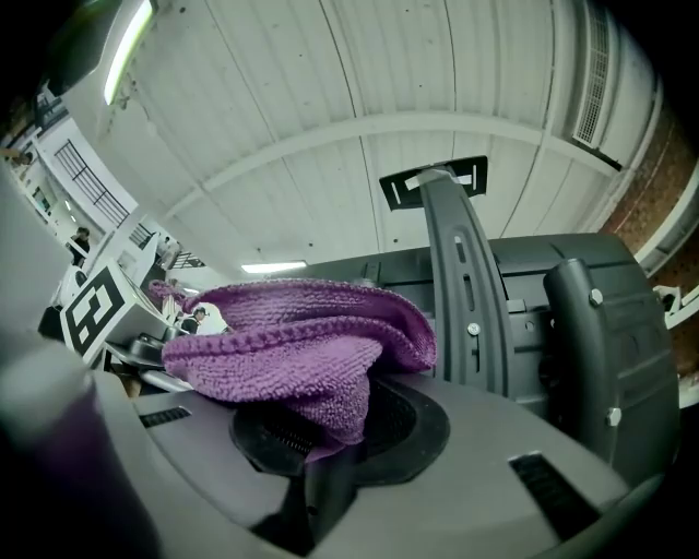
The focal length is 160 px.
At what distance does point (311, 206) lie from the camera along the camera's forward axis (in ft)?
5.546

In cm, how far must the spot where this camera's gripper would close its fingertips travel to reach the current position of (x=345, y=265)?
34.6

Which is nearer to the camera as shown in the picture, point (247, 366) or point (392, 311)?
point (247, 366)

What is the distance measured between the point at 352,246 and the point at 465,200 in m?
1.947

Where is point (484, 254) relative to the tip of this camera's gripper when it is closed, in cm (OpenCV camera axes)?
(17.0, -8.4, 5.4)

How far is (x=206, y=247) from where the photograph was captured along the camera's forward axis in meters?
2.654

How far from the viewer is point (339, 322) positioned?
0.073m

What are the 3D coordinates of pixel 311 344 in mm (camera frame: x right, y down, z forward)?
(-15, 27, 67)

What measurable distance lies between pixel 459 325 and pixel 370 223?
1770 mm

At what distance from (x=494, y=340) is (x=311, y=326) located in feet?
0.533

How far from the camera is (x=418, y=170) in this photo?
31.0cm

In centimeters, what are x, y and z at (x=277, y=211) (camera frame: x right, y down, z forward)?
(-81.6, -83.8, 179.7)

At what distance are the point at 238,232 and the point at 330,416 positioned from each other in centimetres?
279.1

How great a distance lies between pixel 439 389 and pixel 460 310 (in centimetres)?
11.2

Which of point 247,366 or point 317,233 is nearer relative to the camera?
point 247,366

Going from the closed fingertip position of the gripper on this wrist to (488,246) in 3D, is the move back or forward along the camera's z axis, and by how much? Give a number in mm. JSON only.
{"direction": "forward", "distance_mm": 57}

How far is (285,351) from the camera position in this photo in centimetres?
6.2

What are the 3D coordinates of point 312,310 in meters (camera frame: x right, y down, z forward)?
(-0.015, 0.013, 0.071)

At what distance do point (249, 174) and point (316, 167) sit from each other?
2.423 feet

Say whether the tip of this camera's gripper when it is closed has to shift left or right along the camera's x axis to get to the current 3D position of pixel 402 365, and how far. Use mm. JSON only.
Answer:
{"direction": "right", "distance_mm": 40}

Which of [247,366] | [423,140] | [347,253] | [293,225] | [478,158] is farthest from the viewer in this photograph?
[347,253]

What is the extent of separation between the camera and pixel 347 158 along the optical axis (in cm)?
119.7

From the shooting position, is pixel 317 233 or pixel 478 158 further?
pixel 317 233

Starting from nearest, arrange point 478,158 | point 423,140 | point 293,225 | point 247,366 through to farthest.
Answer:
point 247,366 < point 478,158 < point 423,140 < point 293,225

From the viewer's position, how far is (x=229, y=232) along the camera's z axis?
2193 mm

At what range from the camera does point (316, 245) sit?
2.219 meters

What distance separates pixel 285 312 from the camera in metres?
0.066
